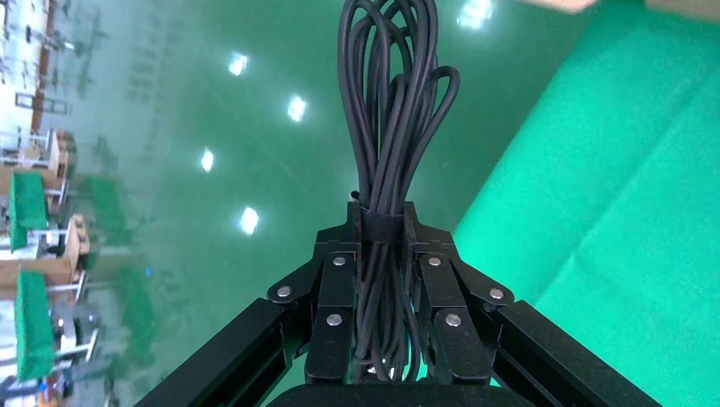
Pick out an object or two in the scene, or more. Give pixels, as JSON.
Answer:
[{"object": "data cable", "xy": [386, 102]}]

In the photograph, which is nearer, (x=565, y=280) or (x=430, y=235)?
(x=430, y=235)

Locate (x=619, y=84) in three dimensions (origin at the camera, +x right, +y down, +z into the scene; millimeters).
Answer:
(230, -110, 326)

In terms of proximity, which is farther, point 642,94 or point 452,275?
point 642,94

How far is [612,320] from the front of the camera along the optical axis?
333 millimetres

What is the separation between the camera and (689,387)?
30.0 cm

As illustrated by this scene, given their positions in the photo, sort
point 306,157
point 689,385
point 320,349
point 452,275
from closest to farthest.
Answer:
point 320,349 < point 452,275 < point 689,385 < point 306,157

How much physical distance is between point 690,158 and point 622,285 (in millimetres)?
118

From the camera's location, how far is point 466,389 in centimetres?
6.9

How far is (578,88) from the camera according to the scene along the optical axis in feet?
1.138

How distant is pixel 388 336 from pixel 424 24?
126 mm

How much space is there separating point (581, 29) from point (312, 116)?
0.406 m

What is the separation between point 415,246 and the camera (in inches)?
5.21

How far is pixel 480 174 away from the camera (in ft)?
1.350

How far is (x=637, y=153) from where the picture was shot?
31.9 cm

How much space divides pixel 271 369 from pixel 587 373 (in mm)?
75

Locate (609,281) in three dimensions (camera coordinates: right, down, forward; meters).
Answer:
(0.226, 0.067, 0.333)

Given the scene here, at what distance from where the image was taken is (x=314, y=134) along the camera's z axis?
24.73 inches
